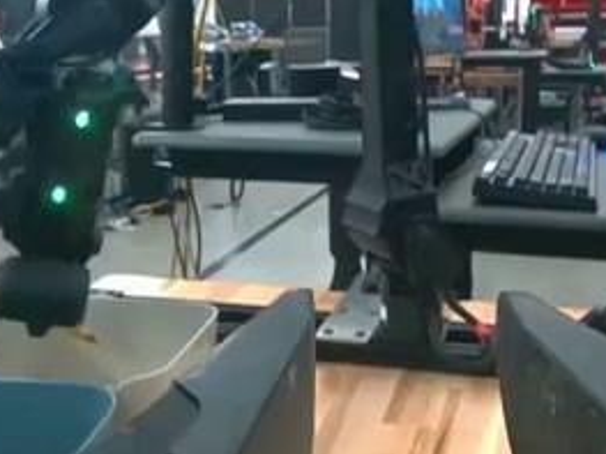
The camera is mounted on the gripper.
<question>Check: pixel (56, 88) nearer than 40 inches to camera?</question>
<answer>Yes</answer>
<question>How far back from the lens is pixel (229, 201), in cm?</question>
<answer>Pixel (229, 201) lies at roughly 453.1 centimetres from the camera.</answer>
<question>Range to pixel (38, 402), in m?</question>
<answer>The estimated depth of pixel (38, 402) from the camera is 0.484 metres.</answer>
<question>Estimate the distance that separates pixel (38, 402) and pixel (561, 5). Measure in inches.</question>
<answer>The segment joining pixel (38, 402) and pixel (561, 5) has a length of 184.4 inches.</answer>
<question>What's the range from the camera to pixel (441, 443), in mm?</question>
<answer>Pixel (441, 443) appears at a camera distance of 545 millimetres.</answer>
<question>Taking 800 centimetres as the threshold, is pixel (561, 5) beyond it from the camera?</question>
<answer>No</answer>
